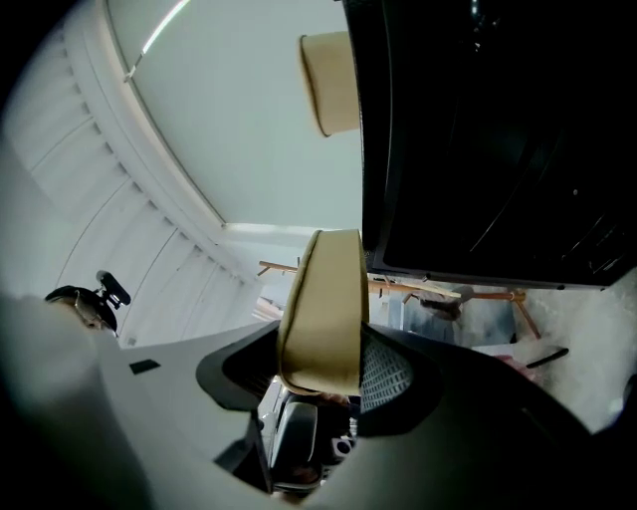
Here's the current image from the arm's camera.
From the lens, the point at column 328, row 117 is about 11 centimetres away.
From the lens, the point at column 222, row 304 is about 194 centimetres away.
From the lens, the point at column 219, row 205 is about 128 centimetres away.
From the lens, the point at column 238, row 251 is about 157 centimetres away.
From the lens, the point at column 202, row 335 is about 158 centimetres away.
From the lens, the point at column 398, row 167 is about 10 centimetres away.
